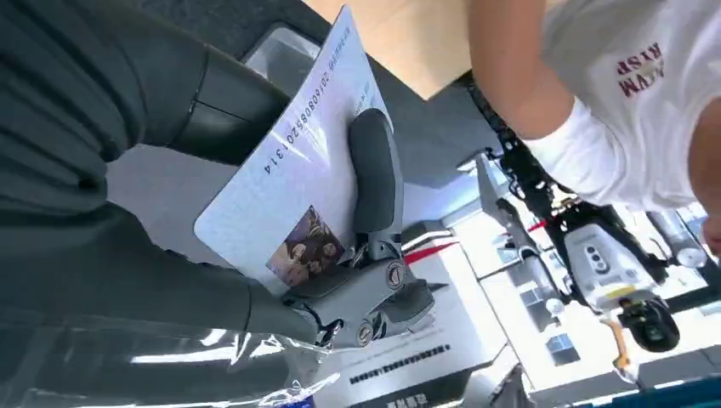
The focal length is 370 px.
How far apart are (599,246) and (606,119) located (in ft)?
4.343

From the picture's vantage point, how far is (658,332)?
1701mm

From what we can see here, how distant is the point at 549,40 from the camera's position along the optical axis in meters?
0.755

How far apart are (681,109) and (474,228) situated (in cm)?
581.7

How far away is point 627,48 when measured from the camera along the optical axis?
61.5 cm

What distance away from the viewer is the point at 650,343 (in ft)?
5.690

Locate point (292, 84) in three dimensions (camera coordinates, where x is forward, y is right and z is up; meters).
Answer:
(1.327, -0.249, 0.442)

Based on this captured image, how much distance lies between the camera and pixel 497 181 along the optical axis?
3.752m

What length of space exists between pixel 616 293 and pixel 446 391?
13.819 feet

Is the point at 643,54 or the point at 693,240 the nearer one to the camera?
the point at 643,54

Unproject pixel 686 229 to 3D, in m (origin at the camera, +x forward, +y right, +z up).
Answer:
(1.583, 1.417, -0.097)

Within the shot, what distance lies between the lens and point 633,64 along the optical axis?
0.603 meters

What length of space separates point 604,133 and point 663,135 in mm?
97

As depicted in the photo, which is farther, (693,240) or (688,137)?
(693,240)

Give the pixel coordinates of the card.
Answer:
[307,169]

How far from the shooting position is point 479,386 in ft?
16.732

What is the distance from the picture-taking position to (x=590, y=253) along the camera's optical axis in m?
1.718
